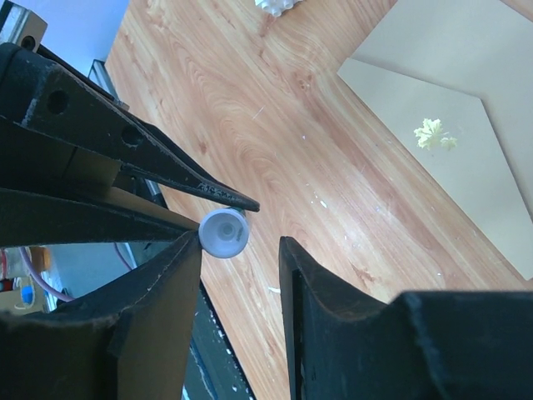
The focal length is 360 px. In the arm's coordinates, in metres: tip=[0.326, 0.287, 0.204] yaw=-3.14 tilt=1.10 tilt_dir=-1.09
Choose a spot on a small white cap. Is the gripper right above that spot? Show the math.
Small white cap: at (223, 231)
Spot straight below the gripper: (405, 226)
Gap right in the picture ≈ 0.003 m
Gap up in the picture ≈ 0.005 m
Picture right, in the arm's axes = (cos(yaw), sin(yaw)) = (cos(-3.14), sin(-3.14)) = (-1.000, -0.002)
Picture up, in the arm's axes = (-sin(yaw), cos(yaw)) = (0.002, -1.000)
Move = gap right * picture right + gap up * picture up = 0.003 * (-1.000, -0.002) + 0.005 * (0.002, -1.000) = (-0.003, -0.005) m
Goal = tip + move = (0.326, 0.287) + (-0.003, -0.005) = (0.323, 0.282) m
Length of the move = sqrt((-0.003)^2 + (-0.005)^2) = 0.006 m
Lined up (within 0.02 m)? 0.006 < 0.02, so yes
